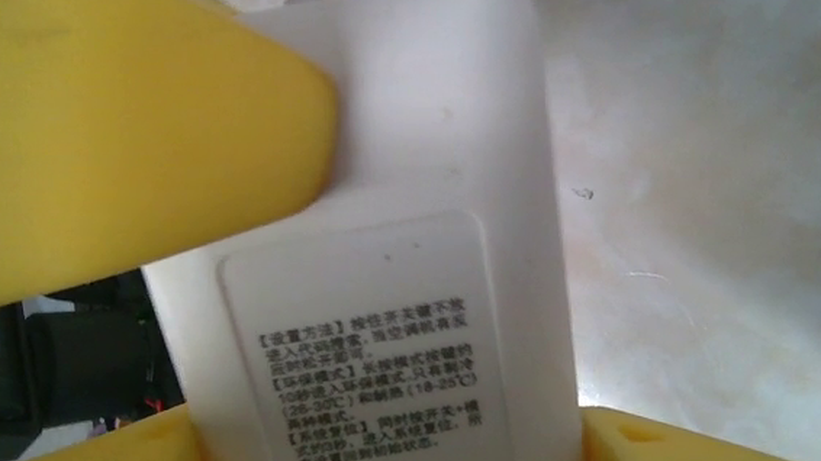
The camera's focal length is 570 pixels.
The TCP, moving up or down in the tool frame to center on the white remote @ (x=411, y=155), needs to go 5.0 centimeters up.
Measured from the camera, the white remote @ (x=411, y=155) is 6.8 centimeters away.
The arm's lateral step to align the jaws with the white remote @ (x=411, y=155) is 0.1 centimeters to the right.
